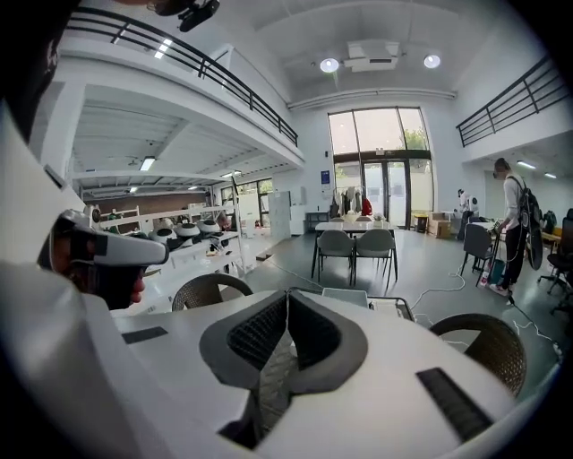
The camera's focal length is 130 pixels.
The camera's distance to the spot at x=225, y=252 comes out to 7 feet.
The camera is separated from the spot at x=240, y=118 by 6 feet.
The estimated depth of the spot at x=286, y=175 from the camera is 17 feet.
